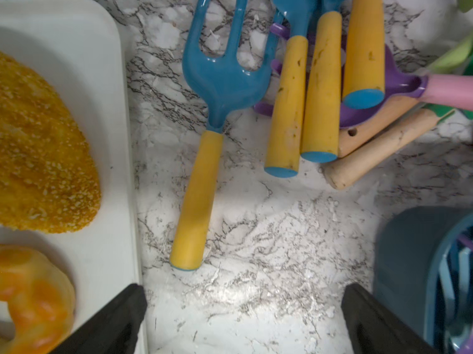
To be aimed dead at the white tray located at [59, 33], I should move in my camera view up.
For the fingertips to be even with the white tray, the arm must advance 136 millimeters.
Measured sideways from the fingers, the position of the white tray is 144 millimeters to the left.
